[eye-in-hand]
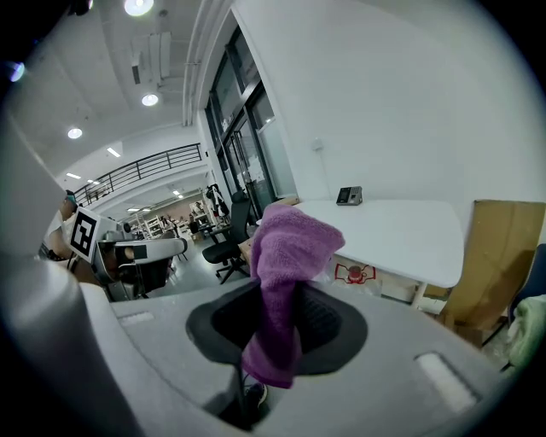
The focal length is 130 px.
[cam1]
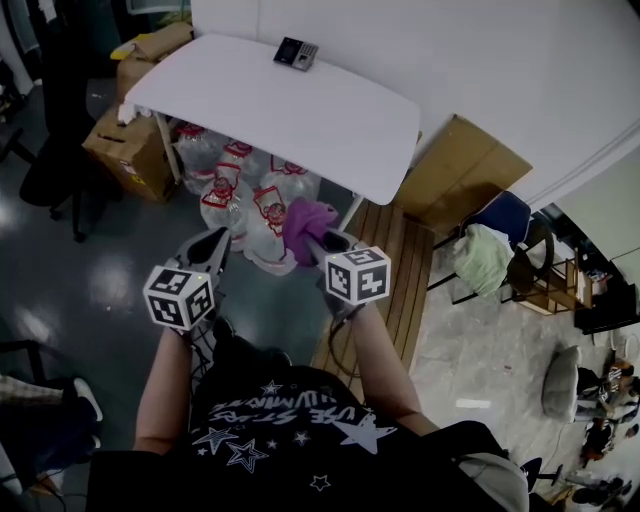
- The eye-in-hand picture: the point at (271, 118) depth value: 1.77 m
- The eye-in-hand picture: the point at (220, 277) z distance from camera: 1.72 m
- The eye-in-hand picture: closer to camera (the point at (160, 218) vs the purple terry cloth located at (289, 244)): The purple terry cloth located at (289, 244)
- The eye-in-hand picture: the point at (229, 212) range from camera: 4.15 m
